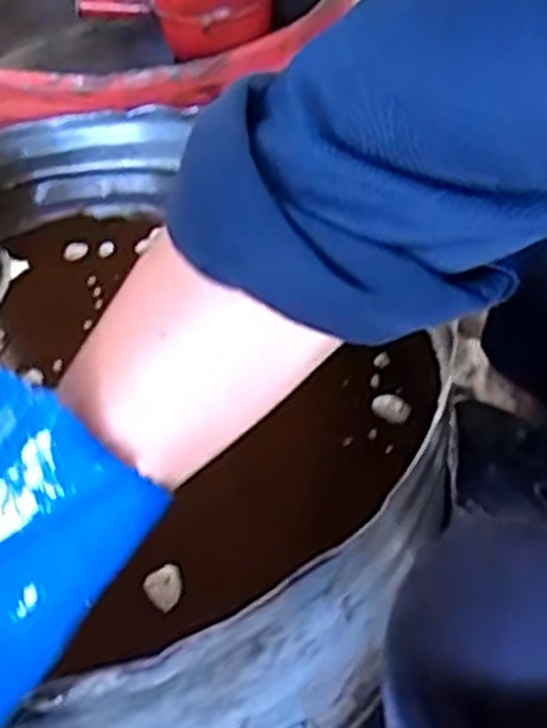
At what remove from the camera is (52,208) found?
90.0 centimetres

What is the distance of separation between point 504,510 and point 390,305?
2.059 ft

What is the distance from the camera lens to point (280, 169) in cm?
30.3

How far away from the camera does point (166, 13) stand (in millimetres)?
1153

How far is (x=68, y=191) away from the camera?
2.933 ft

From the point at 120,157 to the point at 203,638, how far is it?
1.845 feet

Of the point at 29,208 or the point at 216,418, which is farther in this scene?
the point at 29,208

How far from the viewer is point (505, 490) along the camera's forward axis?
0.889 metres

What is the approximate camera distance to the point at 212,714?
0.503 metres

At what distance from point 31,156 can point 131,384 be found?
64.5 centimetres

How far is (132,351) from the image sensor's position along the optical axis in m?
0.316

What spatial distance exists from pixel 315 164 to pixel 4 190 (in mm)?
674

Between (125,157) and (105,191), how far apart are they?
0.142ft

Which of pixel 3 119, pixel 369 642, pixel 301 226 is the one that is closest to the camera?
pixel 301 226

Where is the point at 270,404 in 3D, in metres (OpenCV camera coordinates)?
(-0.001, 0.015, 0.343)

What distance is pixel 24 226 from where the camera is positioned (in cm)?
90.3

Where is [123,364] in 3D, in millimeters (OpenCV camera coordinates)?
(-54, 0, 316)

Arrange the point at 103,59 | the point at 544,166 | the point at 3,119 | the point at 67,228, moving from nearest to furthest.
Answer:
1. the point at 544,166
2. the point at 67,228
3. the point at 3,119
4. the point at 103,59

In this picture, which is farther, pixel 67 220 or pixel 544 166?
pixel 67 220

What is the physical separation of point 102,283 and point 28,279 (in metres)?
0.081

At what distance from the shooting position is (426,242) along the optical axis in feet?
0.993

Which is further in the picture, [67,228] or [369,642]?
[67,228]

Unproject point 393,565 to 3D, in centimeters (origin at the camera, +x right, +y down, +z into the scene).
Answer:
(7.0, 11.8, 54.8)
